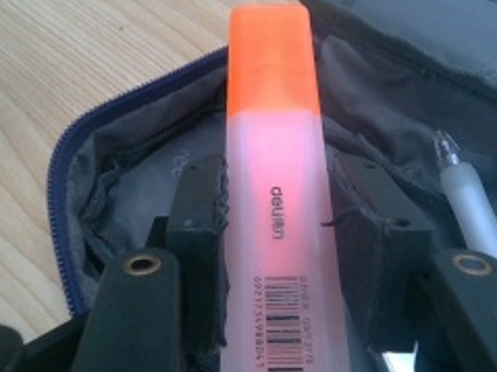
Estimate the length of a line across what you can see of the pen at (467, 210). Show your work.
True size ≈ 1.1 cm
Edge pixels: (456, 216), (488, 201)
Apparent size = √((488 − 456)² + (216 − 201)²) = 35 px
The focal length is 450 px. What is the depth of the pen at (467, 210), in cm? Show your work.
Distance from the camera = focal length × true size / apparent size = 450 × 1.1 / 35 = 14.1 cm
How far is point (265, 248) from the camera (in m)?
0.082
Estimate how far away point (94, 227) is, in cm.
15.3
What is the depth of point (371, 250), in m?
0.074
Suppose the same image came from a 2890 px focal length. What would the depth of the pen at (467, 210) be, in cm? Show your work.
Distance from the camera = focal length × true size / apparent size = 2890 × 1.1 / 35 = 90.8 cm
